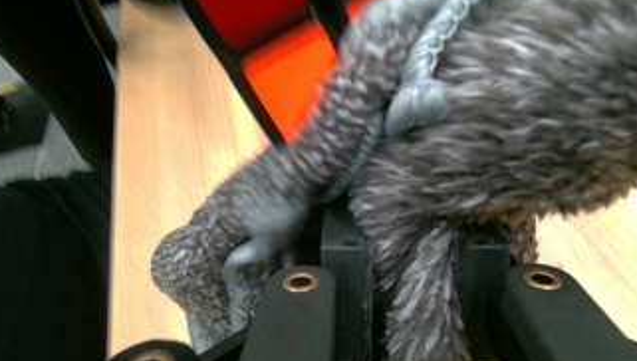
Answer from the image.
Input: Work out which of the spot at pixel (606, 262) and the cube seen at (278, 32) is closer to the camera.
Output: cube seen at (278, 32)
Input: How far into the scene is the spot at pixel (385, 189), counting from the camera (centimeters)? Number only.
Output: 7.3
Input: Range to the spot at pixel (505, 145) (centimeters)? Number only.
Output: 6.3
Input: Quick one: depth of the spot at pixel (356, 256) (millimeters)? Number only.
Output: 73
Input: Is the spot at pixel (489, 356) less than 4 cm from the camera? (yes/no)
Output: No.
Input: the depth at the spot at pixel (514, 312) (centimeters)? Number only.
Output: 6.4
